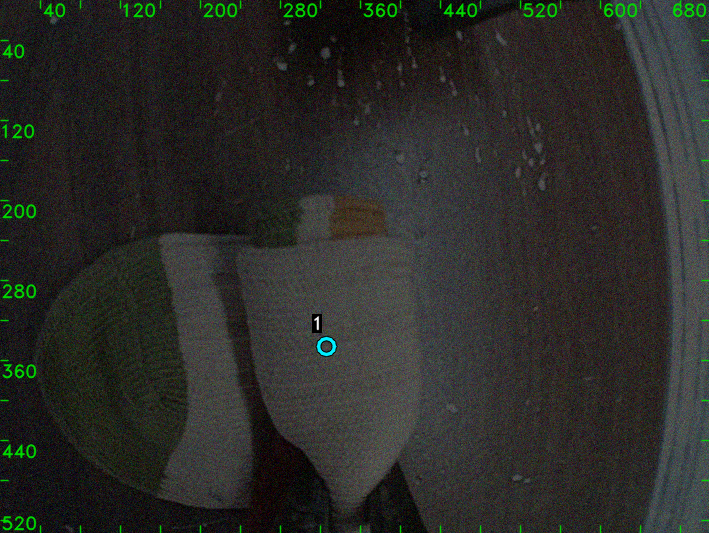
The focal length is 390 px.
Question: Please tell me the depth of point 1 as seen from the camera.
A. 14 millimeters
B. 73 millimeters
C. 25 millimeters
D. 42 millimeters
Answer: B

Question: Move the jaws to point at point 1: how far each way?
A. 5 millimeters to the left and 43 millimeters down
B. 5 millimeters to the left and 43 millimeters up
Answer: B

